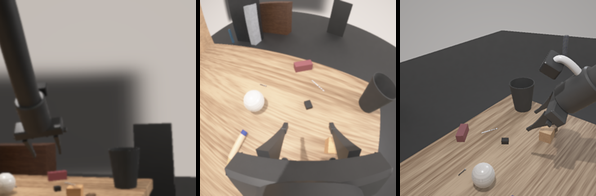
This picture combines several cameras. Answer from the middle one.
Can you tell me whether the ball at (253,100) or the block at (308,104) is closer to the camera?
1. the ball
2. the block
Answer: 1
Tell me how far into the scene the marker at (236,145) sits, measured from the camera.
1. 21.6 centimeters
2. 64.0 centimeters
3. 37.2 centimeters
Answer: 1
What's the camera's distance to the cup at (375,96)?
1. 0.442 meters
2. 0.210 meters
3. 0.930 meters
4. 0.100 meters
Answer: 2
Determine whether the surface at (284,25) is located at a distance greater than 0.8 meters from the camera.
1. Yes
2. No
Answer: 1
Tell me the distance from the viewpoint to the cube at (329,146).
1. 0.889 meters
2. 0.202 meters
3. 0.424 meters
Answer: 2
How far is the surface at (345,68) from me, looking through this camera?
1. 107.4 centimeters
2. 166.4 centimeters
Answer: 2
